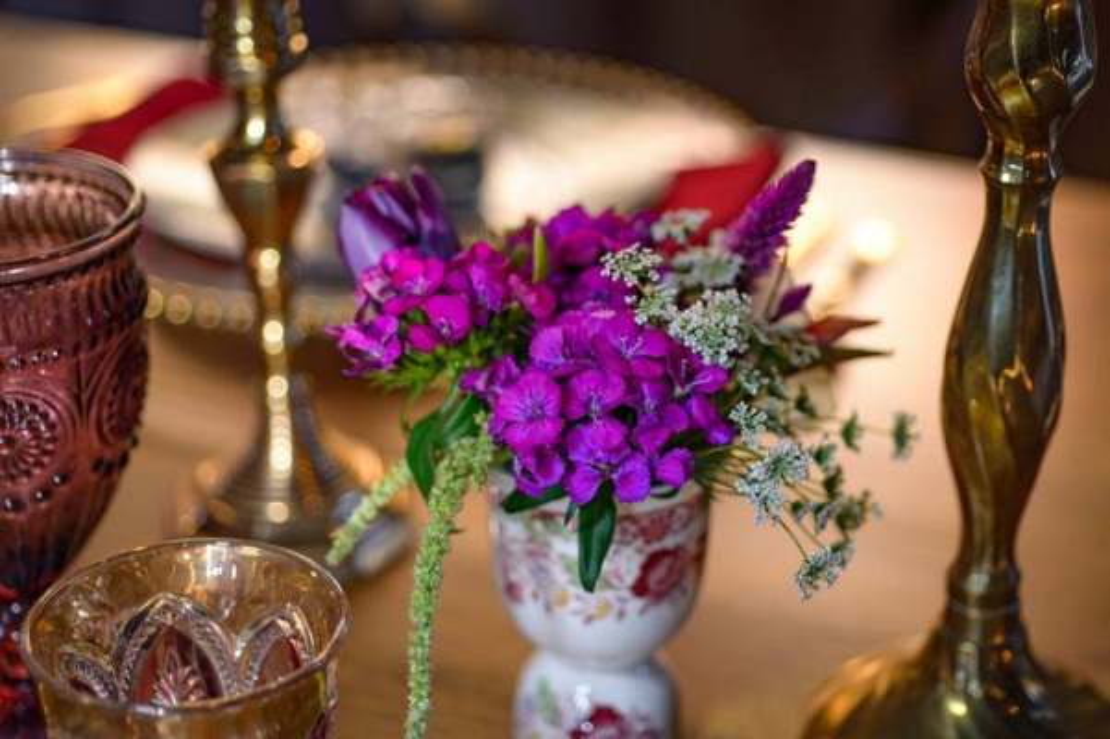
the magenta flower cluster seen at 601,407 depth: 32 in
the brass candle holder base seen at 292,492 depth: 42 in
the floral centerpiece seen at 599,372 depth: 32 in
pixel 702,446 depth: 34 in
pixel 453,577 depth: 41 in
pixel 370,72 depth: 59 in
